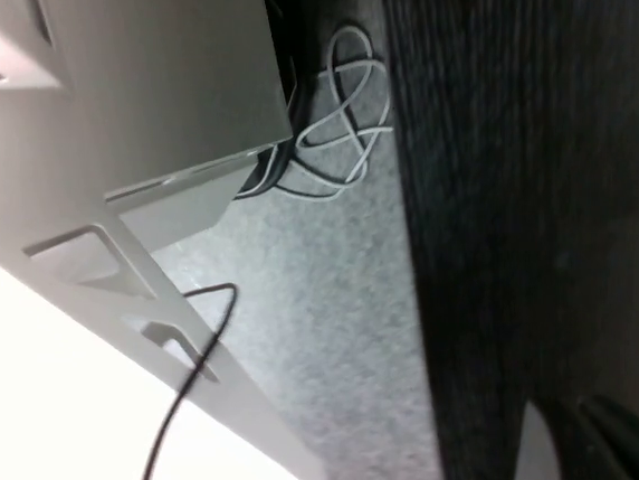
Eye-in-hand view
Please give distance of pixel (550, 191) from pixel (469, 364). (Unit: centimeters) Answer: 8 cm
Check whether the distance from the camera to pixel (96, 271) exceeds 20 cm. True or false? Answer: true
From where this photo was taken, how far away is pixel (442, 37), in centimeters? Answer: 22 cm
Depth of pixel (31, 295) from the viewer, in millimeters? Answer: 299 mm
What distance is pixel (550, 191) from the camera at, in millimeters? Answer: 250 mm
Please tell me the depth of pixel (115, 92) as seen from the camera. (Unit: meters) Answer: 0.45 m
